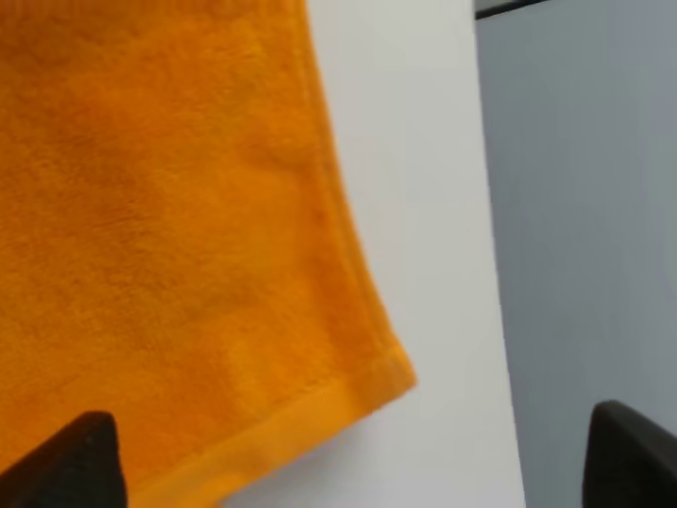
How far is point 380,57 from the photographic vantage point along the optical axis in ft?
0.819

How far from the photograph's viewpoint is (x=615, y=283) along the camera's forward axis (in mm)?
393

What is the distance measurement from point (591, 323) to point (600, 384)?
39 millimetres

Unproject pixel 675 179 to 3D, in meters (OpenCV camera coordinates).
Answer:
(0.191, -0.044, 0.362)

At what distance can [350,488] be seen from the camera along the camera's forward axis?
0.268m

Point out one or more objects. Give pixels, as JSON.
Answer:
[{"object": "towel", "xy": [160, 213]}]

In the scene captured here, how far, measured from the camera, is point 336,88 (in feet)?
0.785

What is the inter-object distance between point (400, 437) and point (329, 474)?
39mm

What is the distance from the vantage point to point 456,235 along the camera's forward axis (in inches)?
11.22

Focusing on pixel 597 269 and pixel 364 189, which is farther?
pixel 597 269

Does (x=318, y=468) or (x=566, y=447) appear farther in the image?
(x=566, y=447)

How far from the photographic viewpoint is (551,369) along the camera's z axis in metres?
0.386

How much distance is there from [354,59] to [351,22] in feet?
0.043

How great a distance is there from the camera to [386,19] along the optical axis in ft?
0.818

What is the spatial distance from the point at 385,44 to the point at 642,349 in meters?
0.265

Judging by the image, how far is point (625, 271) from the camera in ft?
1.278

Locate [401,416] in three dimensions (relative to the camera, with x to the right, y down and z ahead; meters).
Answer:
(0.029, 0.069, 0.281)

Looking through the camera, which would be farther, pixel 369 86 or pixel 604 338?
pixel 604 338
